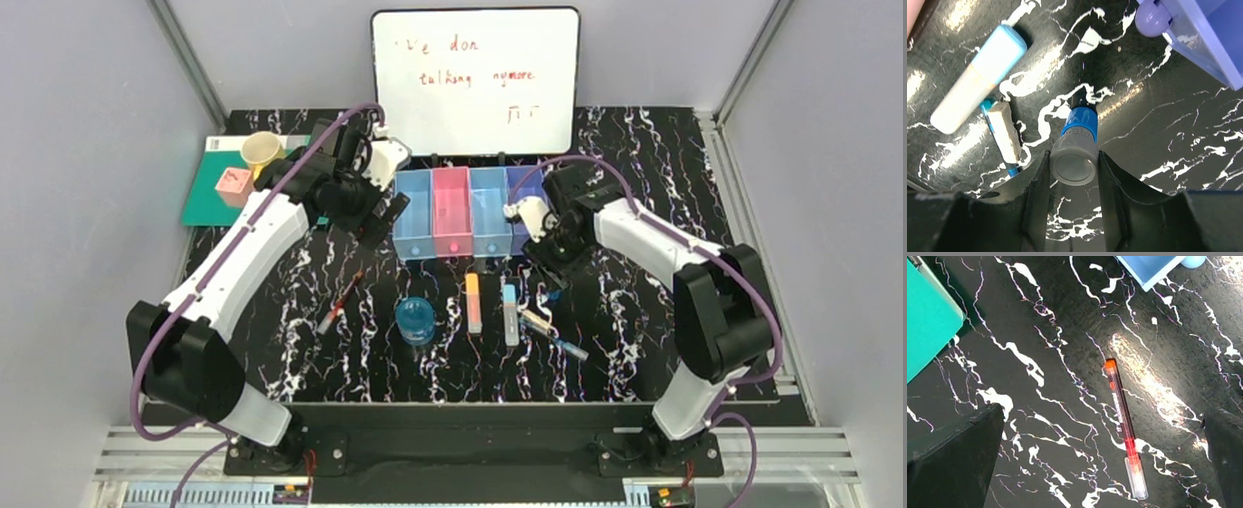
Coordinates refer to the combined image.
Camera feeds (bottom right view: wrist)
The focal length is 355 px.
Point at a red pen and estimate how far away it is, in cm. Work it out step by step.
Pixel: (1123, 425)
Opposite edges: (1109, 358), (1141, 499)
Apparent size = √((1141 - 1109)² + (499 - 358)²) = 145 px
True size ≈ 14.3 cm
Distance from the camera = focal length · true size / apparent size = 355 · 14.3 / 145 = 35.0 cm
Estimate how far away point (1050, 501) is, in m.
0.38
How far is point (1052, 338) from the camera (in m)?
0.33
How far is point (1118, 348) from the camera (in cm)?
31.9
